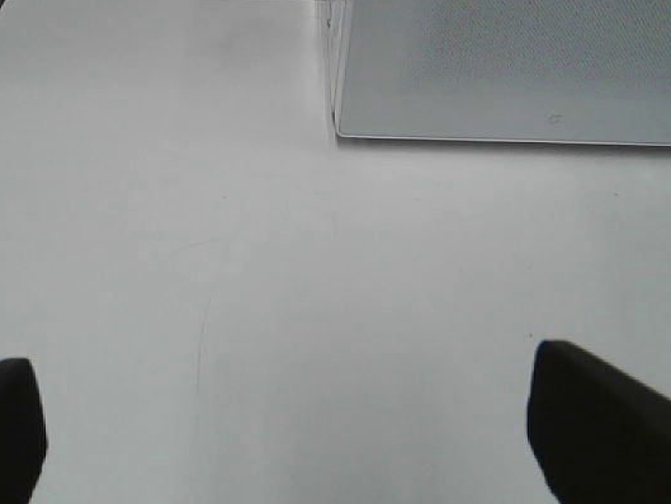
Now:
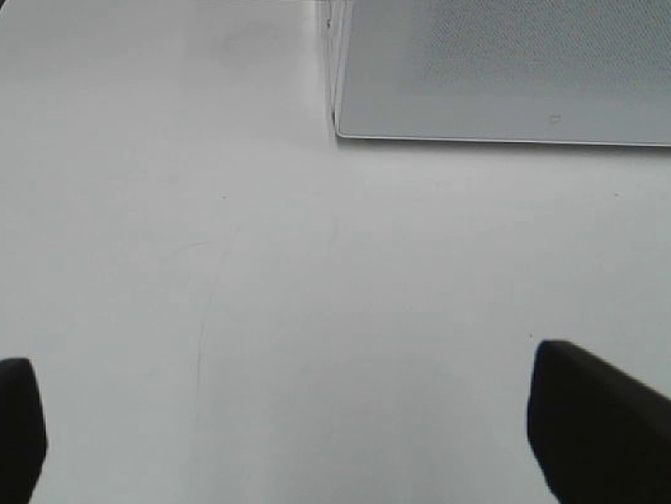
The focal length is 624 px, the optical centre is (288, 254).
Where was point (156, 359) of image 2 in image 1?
[156, 360]
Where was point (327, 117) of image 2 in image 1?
[327, 117]
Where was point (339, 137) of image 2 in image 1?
[339, 137]
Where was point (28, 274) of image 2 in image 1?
[28, 274]
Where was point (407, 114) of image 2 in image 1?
[408, 114]
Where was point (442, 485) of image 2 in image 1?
[441, 486]
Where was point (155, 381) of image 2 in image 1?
[155, 381]
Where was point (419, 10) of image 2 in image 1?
[419, 10]
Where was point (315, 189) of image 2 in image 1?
[315, 189]
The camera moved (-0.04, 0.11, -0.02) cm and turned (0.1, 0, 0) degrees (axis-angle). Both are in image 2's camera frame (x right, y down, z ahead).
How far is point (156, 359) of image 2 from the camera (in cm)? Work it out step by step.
In image 1: (156, 360)
Lens distortion: small
Corrected for the turn = (156, 360) rotated by (-0.1, 0, 0) degrees = (156, 361)
Disparity in y = 361 - 359 = 2 px, too small to triangulate
Depth by eye ≈ 38.4 cm
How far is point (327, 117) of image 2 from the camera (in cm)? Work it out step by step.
In image 1: (327, 117)
Lens distortion: small
Corrected for the turn = (327, 117) rotated by (-0.1, 0, 0) degrees = (327, 118)
Disparity in y = 118 - 117 = 1 px, too small to triangulate
Depth by eye ≈ 54.6 cm
